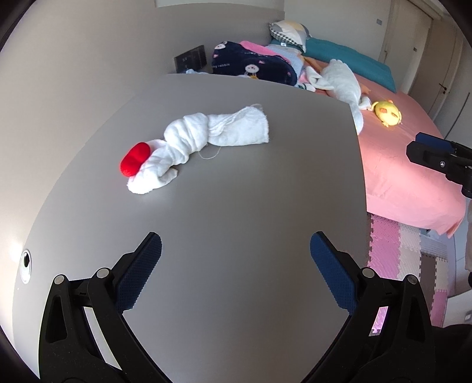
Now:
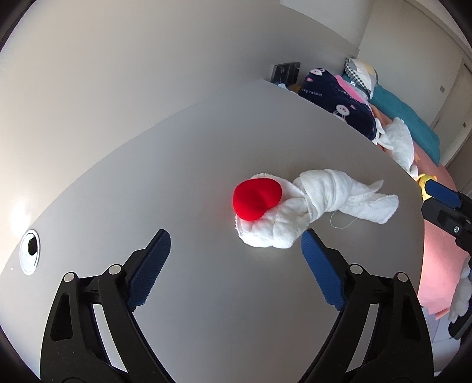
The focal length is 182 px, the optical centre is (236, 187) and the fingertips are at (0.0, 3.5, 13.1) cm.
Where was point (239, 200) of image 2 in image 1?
[122, 165]
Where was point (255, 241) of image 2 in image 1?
[138, 188]
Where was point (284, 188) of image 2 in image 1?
[151, 144]
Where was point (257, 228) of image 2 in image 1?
[135, 178]
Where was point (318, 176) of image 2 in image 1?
[171, 125]
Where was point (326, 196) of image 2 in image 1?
[182, 136]
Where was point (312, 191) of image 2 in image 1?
[169, 137]
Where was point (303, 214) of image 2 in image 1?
[165, 156]
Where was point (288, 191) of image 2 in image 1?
[154, 145]
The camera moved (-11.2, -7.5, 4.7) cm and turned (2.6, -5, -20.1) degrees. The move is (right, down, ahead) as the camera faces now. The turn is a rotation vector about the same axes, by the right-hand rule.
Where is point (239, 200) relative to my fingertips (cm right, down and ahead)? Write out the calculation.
Same point in image 1: (122, 165)
Lens distortion: too large to triangulate
Depth by eye ≈ 15.9 cm
Right of the camera = (x − centre x) × depth ÷ focal length = (239 − 236) × 15.9 ÷ 182 = 0.3 cm
Down from the camera = (y − centre y) × depth ÷ focal length = (200 − 187) × 15.9 ÷ 182 = 1.1 cm
Offset = (right, down, depth) − fingertips = (0.3, 1.1, 15.9) − (0.0, 3.5, 13.1) = (0.3, -2.4, 2.8) cm
Between the fingers? no
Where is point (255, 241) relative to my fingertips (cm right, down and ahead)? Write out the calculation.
Same point in image 1: (138, 188)
Lens distortion: too large to triangulate
Depth by eye ≈ 15.7 cm
Right of the camera ≈ 1.7 cm
Down from the camera ≈ 4.8 cm
Offset = (right, down, depth) − fingertips = (1.7, 4.8, 15.7) − (0.0, 3.5, 13.1) = (1.7, 1.3, 2.6) cm
Between the fingers? no
